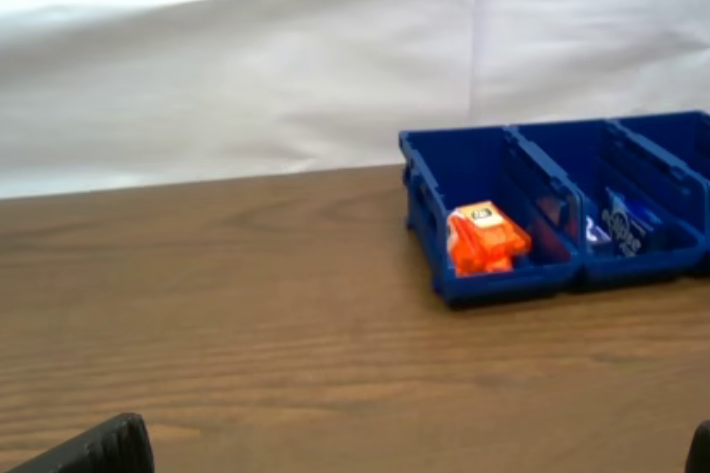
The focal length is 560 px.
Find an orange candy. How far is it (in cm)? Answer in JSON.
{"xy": [490, 239], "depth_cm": 40.8}
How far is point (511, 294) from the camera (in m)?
0.409
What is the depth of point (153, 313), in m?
0.401
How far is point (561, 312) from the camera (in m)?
0.398
